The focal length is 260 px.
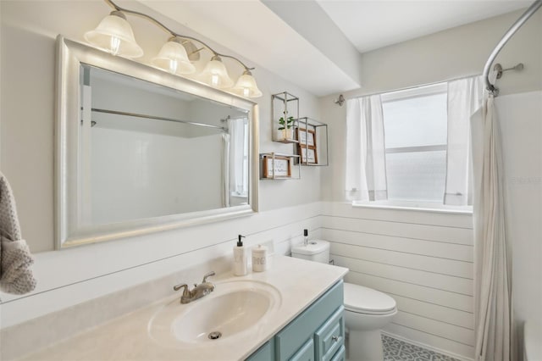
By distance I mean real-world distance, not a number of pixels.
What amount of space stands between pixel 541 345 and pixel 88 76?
2.53m

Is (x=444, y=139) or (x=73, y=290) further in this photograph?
(x=444, y=139)

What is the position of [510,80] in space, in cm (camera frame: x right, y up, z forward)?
(158, 66, 170)

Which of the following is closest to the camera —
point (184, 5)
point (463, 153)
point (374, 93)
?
point (184, 5)

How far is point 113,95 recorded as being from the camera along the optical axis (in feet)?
3.33

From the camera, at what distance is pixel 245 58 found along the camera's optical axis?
162 centimetres

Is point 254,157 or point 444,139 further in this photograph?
point 444,139

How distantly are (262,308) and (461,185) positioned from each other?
163 cm

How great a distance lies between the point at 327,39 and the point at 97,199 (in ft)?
5.33

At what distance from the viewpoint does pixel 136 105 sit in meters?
1.09

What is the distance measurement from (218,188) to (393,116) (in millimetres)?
1659

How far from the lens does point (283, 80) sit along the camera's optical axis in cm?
199

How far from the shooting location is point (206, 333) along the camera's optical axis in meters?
1.11

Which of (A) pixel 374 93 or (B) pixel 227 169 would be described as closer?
(B) pixel 227 169

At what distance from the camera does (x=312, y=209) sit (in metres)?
2.36

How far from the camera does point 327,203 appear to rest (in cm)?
247

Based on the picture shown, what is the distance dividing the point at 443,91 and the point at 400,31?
56 centimetres

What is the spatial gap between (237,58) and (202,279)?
1.28 m

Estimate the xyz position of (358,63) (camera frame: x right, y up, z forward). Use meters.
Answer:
(0.76, 1.01, 2.22)

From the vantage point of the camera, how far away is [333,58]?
179 centimetres

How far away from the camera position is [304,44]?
5.01 ft

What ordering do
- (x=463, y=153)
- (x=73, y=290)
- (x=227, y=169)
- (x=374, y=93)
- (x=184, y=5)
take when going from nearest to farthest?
(x=73, y=290) < (x=184, y=5) < (x=227, y=169) < (x=463, y=153) < (x=374, y=93)

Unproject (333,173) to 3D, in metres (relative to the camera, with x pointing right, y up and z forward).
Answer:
(0.60, 0.07, 2.46)
